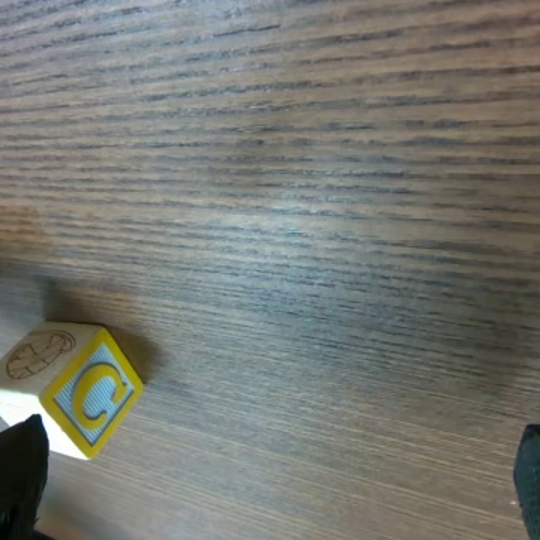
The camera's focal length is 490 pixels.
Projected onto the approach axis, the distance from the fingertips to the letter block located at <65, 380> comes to 1.5 inches.
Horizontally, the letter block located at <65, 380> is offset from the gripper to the left.
